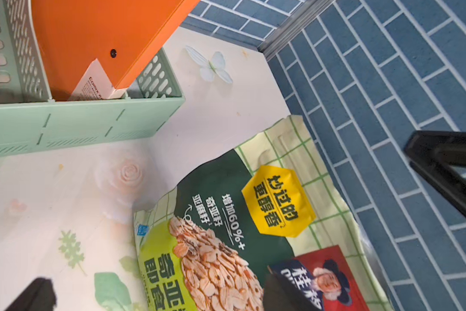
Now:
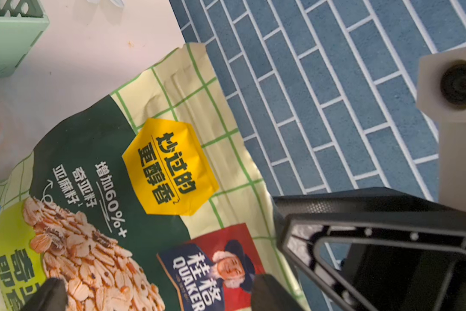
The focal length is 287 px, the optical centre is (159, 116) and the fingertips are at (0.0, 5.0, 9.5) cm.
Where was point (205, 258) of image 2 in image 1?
[306, 272]
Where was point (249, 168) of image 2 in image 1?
[338, 202]
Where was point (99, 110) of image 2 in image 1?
[226, 159]
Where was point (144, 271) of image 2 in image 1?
[257, 278]
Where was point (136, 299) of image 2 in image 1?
[251, 299]
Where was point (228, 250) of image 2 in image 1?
[325, 267]
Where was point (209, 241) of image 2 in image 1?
[309, 258]
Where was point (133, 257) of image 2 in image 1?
[249, 266]
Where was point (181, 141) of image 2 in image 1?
[286, 182]
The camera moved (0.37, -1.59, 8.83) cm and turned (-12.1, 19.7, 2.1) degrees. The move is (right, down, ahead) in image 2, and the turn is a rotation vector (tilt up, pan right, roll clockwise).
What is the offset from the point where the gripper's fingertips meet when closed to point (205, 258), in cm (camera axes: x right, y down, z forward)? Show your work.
Same point in image 1: (306, 272)
Lens distortion: small
Without the rotation = (306, 272) rotated by (12.1, -19.7, -2.1) degrees = (193, 186)
Disparity in y = 186 - 258 = -72 px
Pixels from centre = 186 - 116 = 70 px
Depth = (focal length * move down - pixels from centre * move ahead) / disparity = (287 * (-1.59) - 70 * 8.83) / (-72) = (-456.33 - 618.1) / (-72) = -1074.43 / (-72) = 14.9 cm
Right of the camera: about 2.4 cm
Down from the camera: about 6.8 cm
Offset = (right, down, depth) - fingertips = (2.4, 6.8, 14.9) - (0.0, 5.0, 9.5) = (2.4, 1.8, 5.4) cm
Is that point where the fingertips would close? no
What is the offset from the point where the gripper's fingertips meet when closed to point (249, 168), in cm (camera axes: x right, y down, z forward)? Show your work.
Same point in image 1: (338, 202)
Lens distortion: small, but non-square pixels can throw off triangulation
Depth: about 12.9 cm
Right of the camera = (x - centre x) * depth / focal length = (249 - 159) * 12.9 / 287 = 4.0 cm
Down from the camera = (y - centre y) * depth / focal length = (168 - 116) * 12.9 / 287 = 2.3 cm
Offset = (right, down, depth) - fingertips = (4.0, 2.3, 12.9) - (0.0, 5.0, 9.5) = (4.0, -2.7, 3.4) cm
Is that point where the fingertips would close? no
